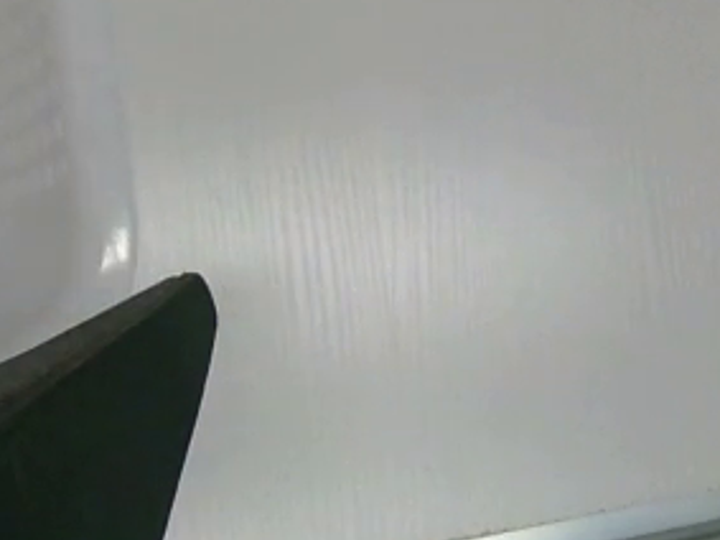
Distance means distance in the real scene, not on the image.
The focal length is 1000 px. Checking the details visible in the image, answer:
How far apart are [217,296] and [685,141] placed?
0.206m

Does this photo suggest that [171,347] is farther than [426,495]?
No

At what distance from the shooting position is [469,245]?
1.257 feet

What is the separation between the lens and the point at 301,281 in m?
0.366

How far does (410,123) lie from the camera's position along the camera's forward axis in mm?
375

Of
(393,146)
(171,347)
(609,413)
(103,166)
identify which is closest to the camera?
(171,347)

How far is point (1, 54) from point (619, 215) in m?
0.239

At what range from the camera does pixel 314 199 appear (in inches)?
14.41

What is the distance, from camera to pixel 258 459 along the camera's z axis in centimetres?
36.4

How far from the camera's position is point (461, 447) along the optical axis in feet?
1.261

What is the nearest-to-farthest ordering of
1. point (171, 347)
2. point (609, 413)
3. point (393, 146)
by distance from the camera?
1. point (171, 347)
2. point (393, 146)
3. point (609, 413)

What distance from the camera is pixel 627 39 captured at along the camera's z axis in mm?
400

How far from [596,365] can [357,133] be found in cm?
13.7

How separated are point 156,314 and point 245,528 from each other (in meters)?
0.248

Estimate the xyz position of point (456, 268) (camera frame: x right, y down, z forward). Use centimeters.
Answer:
(3.5, 0.0, 38.2)

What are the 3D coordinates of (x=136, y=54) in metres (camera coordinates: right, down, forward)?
(-0.079, -0.075, 0.348)

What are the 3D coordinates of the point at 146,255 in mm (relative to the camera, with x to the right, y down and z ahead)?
(-75, -5, 351)

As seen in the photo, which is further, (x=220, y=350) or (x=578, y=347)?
(x=578, y=347)

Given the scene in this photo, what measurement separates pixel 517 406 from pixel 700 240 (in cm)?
10.9

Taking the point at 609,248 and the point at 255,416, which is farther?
the point at 609,248

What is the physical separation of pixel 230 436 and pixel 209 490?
1.9 centimetres

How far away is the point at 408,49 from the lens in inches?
14.73

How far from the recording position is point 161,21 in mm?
350
